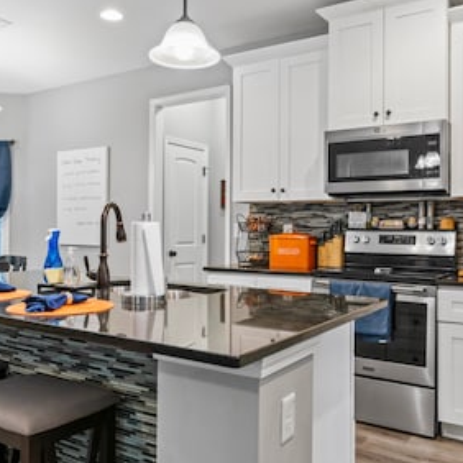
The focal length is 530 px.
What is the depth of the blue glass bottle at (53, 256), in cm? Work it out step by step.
Opposite edges: (54, 228), (53, 284)
Physical size: about 24.0 cm
Apparent size = sqrt((54 - 53)^2 + (284 - 228)^2) = 56 px
Distance = focal length * physical size / apparent size = 530 * 24.0 / 56 = 227.1 cm
